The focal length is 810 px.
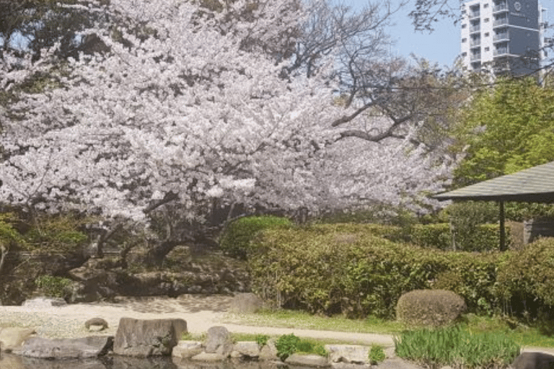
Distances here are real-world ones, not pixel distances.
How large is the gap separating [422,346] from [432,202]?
1860cm

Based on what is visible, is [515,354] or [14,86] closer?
[515,354]

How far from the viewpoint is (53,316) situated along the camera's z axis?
52.7 feet

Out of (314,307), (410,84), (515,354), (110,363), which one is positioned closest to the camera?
(515,354)

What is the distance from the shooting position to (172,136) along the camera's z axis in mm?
18734

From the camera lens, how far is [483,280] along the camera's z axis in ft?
48.1

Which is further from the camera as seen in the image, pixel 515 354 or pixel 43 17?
pixel 43 17

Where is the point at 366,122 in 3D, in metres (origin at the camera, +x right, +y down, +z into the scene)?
(3.65, -2.51, 32.88)

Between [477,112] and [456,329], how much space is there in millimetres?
23660

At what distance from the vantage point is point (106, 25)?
88.8 ft

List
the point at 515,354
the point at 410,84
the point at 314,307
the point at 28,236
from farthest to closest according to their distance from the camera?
the point at 410,84 > the point at 28,236 > the point at 314,307 > the point at 515,354

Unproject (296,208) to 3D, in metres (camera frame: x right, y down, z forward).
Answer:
(0.55, 0.67, 22.58)

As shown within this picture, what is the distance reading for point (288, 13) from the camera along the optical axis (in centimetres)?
2916

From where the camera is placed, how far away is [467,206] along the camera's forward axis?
2764 centimetres

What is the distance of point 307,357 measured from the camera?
41.2ft

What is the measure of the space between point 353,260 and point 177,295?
6.22 meters

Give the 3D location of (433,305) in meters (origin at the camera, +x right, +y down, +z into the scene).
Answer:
(2.68, 2.07, 13.83)

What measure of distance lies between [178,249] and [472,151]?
13825 millimetres

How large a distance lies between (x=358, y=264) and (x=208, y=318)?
3.36 m

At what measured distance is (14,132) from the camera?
2284 centimetres

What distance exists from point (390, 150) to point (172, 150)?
11.5m

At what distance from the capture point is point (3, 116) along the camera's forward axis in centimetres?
2278

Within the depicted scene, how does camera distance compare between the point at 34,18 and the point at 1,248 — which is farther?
the point at 34,18
